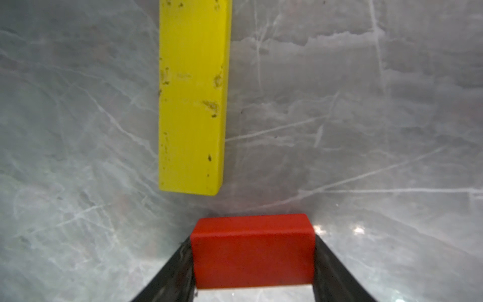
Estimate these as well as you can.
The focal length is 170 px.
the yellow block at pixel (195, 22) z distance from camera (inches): 2.9
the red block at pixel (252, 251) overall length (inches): 2.3
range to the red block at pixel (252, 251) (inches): 3.1
